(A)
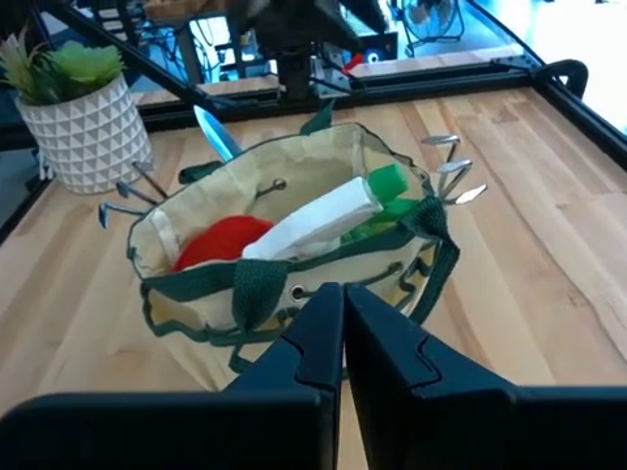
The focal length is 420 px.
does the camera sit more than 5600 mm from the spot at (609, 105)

No.

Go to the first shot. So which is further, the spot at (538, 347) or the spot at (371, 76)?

The spot at (371, 76) lies farther out.

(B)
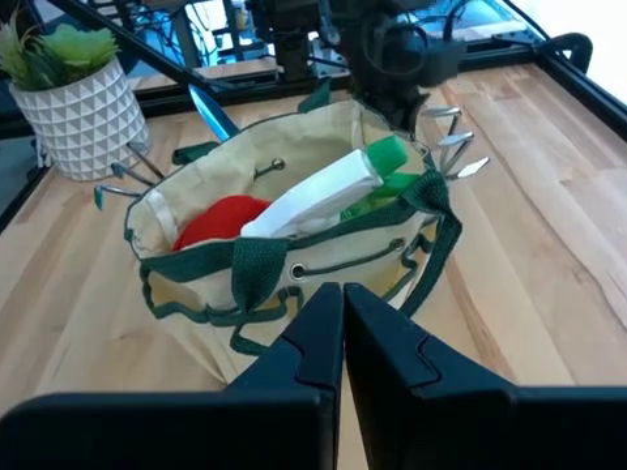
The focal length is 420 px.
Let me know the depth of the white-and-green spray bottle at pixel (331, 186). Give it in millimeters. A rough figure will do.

I'd estimate 173 mm.

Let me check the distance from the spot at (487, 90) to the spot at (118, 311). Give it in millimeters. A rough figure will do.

It's about 542 mm.

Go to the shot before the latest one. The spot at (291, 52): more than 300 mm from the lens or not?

Yes.

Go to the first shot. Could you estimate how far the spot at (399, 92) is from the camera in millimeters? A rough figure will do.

656 mm, roughly.

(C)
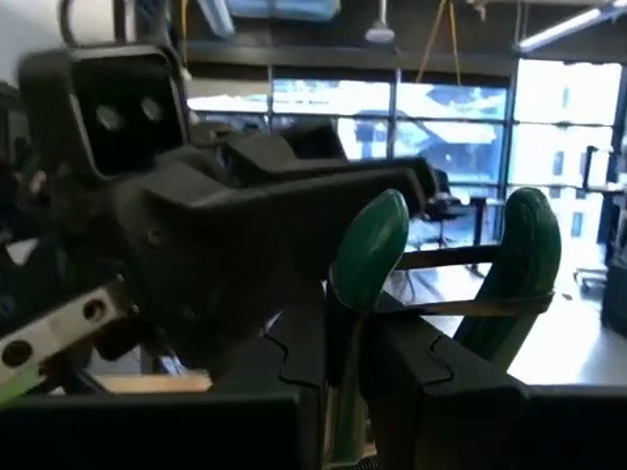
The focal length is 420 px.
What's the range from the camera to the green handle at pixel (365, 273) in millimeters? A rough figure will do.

About 87 mm from the camera.

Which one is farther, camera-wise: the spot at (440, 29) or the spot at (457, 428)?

That would be the spot at (440, 29).

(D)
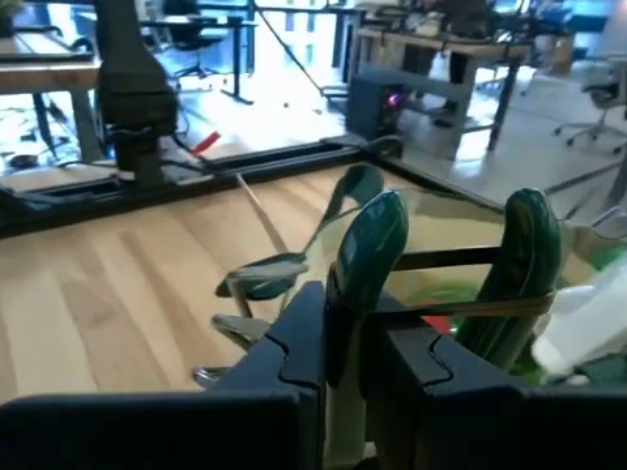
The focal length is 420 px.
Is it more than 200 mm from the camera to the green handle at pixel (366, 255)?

No.

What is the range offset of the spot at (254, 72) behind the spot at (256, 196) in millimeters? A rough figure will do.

Approximately 4251 mm.

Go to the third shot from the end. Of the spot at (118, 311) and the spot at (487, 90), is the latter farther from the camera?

Yes.

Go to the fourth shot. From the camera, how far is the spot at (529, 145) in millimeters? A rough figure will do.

The camera is 3884 mm from the spot at (529, 145).

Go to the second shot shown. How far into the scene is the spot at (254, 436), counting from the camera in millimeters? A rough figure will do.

The depth is 36 mm.

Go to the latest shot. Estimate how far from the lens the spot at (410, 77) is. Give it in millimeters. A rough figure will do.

It's 3442 mm away.

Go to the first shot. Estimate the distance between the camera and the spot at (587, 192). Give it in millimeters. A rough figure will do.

Roughly 446 mm.

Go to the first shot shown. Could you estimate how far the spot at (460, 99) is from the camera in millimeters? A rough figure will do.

It's 644 mm away.

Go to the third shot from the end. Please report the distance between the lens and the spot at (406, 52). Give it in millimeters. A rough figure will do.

Somewhere near 380 mm.

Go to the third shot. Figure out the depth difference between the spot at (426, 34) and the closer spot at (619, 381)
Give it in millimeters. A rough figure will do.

I'd say 2049 mm.

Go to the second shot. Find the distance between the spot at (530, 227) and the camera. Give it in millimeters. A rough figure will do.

390 mm, roughly.

